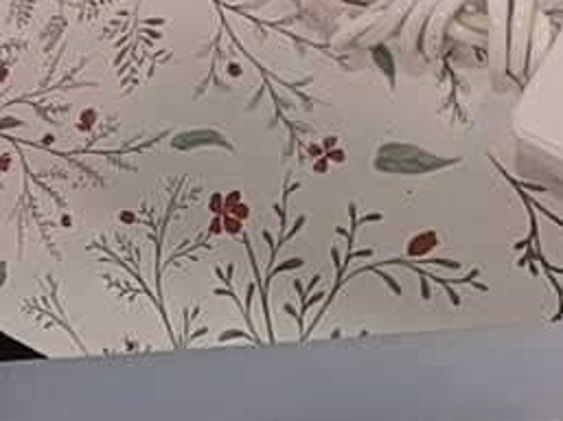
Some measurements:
Input: What depth would a depth sensor at the camera report for pixel (147, 121)? A rough figure will do.
Output: 334 mm
Input: Of pixel (426, 213) and pixel (259, 75), which is a longer way from the camera?
Output: pixel (259, 75)
Input: What's the camera depth reading for pixel (342, 55)? A rough figure will do.
Output: 300 mm
Input: Quick one: depth of pixel (305, 308)? A rough figure will do.
Output: 275 mm
Input: Say whether pixel (3, 156) sits closer to the lens than pixel (445, 360) does. Write 1 for yes and 0 for no.
Output: 0
